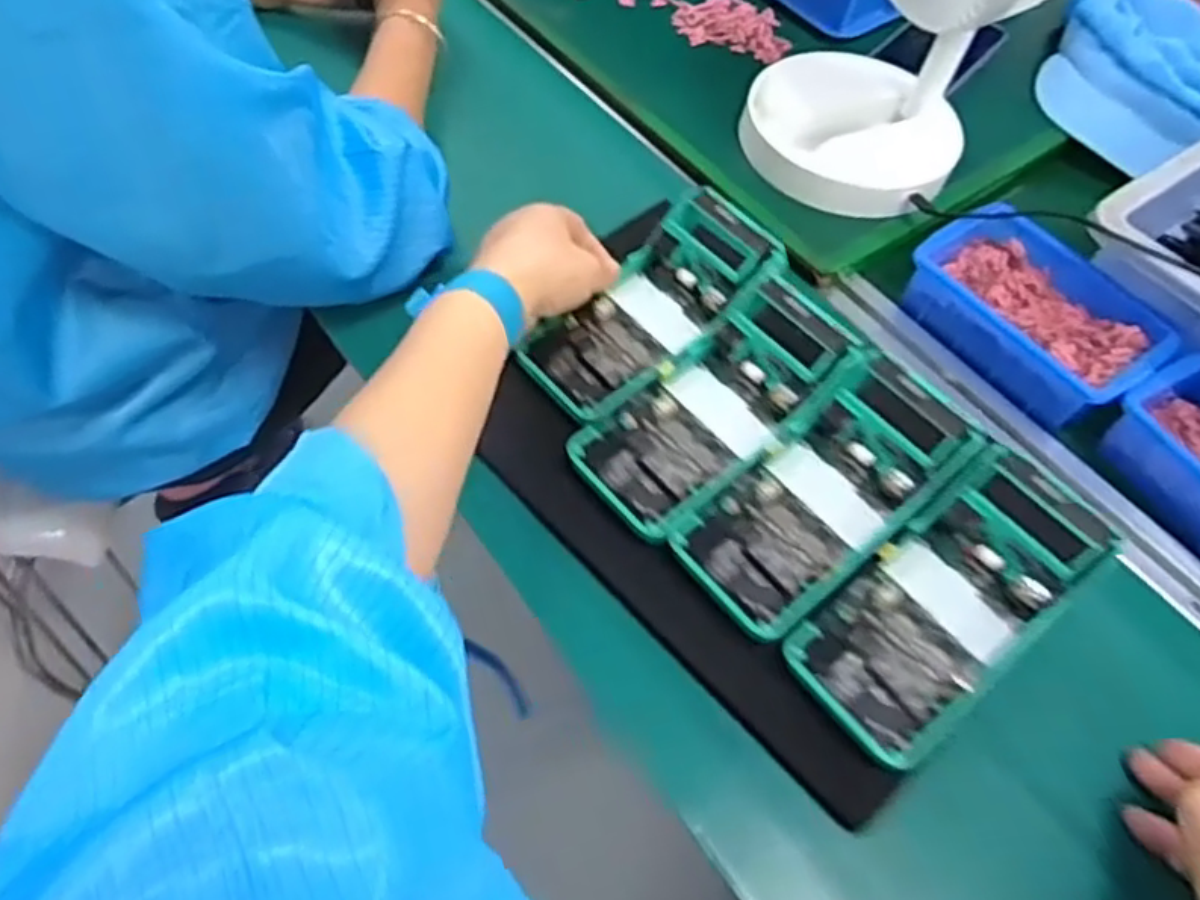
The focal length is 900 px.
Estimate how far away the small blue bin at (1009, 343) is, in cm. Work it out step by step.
Edge pixels: (934, 230), (1131, 392)
Physical size ≈ 17.4 cm
Size in the image = √((1131 - 934)² + (392 - 230)²) = 255 px
Distance from the camera = focal length · physical size / size in the image = 900 · 17.4 / 255 = 61.4 cm
